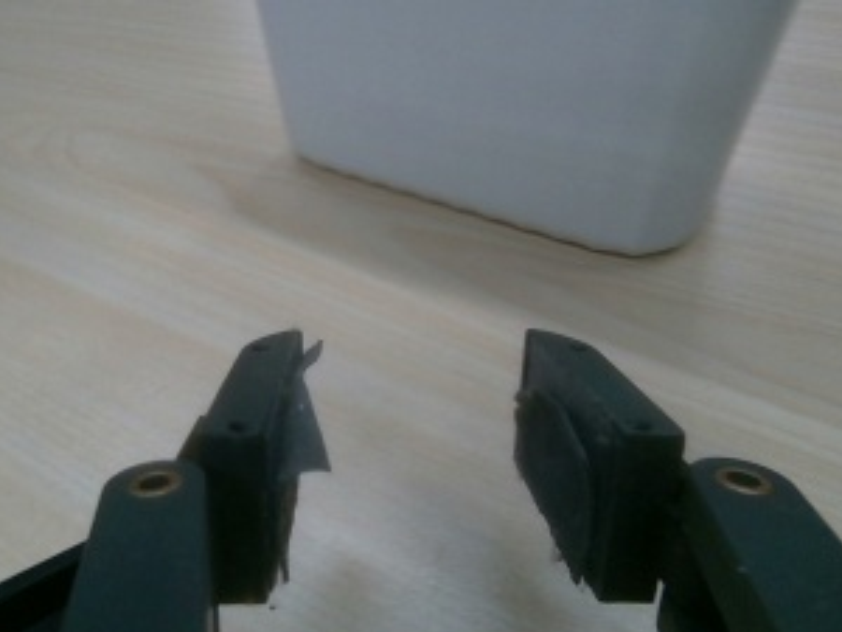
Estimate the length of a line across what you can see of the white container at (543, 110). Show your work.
Physical size ≈ 13.9 cm
Opposite edges: (287, 127), (739, 127)
Size in the image = 739 − 287 = 452 px
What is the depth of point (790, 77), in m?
0.237
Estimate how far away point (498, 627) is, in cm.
11.3
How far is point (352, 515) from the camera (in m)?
0.131
